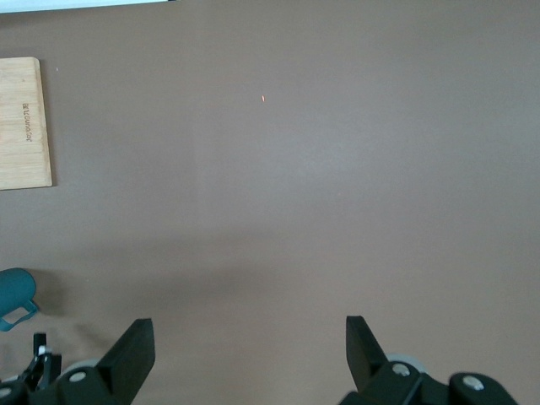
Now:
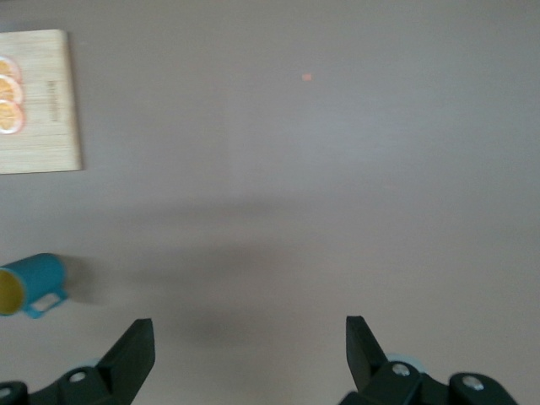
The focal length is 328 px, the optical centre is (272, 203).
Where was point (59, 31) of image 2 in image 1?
[32, 59]
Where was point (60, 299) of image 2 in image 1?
[30, 312]
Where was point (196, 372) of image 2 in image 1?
[167, 378]
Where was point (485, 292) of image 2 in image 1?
[429, 284]
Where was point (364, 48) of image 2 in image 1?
[311, 72]
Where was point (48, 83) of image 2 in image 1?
[22, 105]
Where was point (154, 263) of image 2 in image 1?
[125, 272]
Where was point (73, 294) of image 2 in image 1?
[43, 306]
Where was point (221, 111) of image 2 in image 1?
[186, 129]
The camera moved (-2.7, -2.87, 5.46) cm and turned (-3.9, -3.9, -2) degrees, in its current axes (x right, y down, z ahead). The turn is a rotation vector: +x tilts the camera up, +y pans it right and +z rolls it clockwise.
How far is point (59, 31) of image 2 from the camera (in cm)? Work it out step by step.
In image 1: (32, 59)
Lens distortion: small
With the camera's turn undone = (32, 59) rotated by (3.9, 3.9, 2) degrees = (63, 31)
Shift in x = 63 - 59 = 4 px, too small to triangulate
Depth: about 54.1 cm
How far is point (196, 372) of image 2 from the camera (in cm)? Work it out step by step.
In image 1: (167, 378)
Lens distortion: small
With the camera's turn undone = (167, 378) rotated by (3.9, 3.9, 2) degrees = (189, 344)
Shift in y = 344 - 372 = -28 px
Pixels from centre = 344 - 203 = 141 px
Depth = (focal length * move down - pixels from centre * move ahead) / shift = (328 * (-2.87) - 141 * 5.46) / (-28) = (-941.36 - 769.86) / (-28) = -1711.22 / (-28) = 61.1 cm
